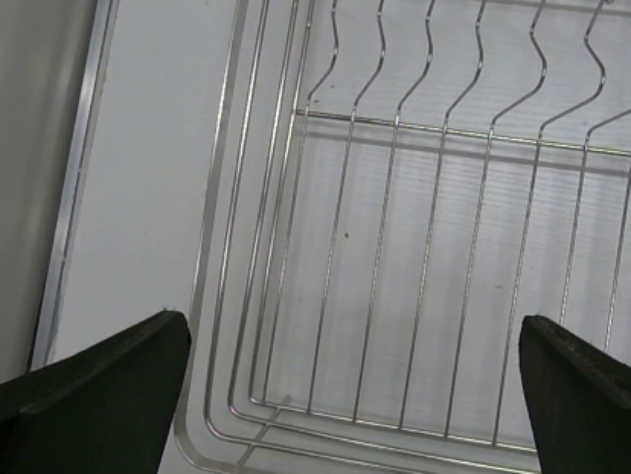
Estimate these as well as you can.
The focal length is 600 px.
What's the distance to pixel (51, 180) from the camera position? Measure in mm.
Around 469 millimeters.
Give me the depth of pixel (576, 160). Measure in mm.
Estimated at 387 millimeters.
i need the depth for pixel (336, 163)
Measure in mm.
It's about 417 millimeters away.
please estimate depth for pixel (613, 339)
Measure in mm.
It's 374 millimeters away.
